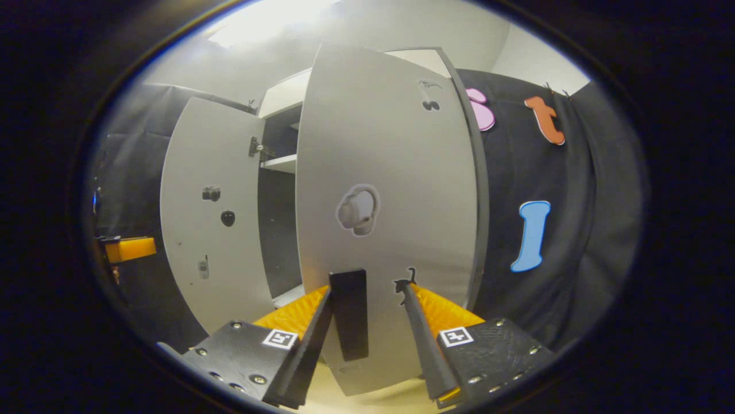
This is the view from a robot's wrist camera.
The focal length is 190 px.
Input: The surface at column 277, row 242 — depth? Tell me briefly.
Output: 490 mm from the camera.
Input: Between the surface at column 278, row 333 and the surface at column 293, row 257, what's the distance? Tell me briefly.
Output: I'd say 540 mm.
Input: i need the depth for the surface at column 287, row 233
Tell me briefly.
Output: 536 mm from the camera.
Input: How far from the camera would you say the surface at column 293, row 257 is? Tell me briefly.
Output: Maybe 553 mm.
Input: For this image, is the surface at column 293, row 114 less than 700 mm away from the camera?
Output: Yes
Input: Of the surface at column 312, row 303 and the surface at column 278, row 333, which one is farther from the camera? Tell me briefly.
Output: The surface at column 312, row 303 sits farther back.
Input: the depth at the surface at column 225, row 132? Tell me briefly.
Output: Somewhere near 286 mm.
